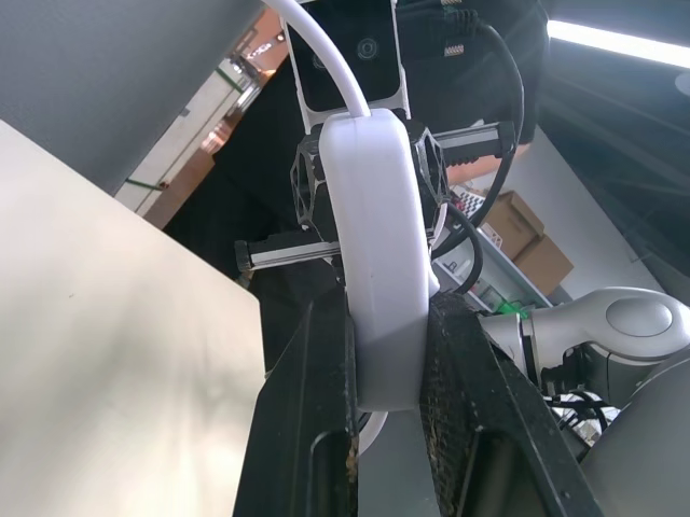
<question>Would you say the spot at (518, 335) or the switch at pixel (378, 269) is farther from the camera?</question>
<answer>spot at (518, 335)</answer>
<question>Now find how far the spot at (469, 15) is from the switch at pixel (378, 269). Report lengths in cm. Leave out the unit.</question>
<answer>15.3</answer>
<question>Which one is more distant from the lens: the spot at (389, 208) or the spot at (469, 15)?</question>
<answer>spot at (469, 15)</answer>
